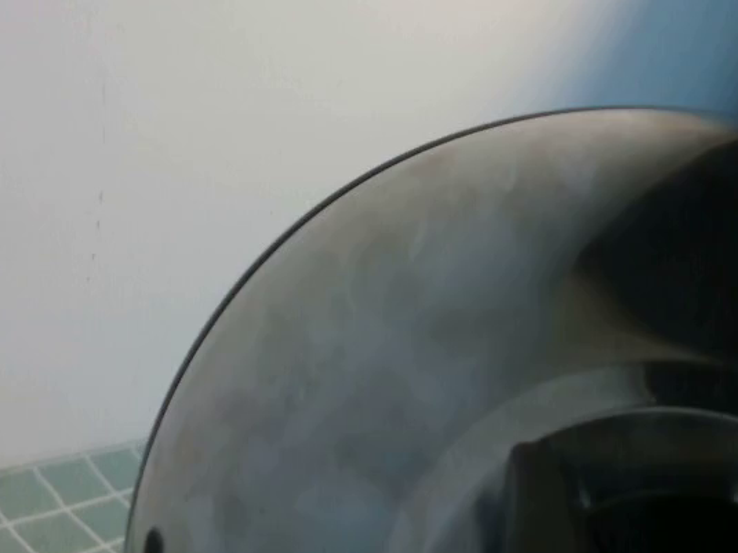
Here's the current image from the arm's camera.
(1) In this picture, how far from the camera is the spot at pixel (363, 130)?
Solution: 68 cm.
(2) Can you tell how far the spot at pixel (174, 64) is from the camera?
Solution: 53 cm.
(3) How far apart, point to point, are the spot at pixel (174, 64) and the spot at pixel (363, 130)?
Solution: 19 cm.
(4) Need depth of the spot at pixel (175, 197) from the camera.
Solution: 60 cm.
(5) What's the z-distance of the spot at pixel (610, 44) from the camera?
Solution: 84 cm.
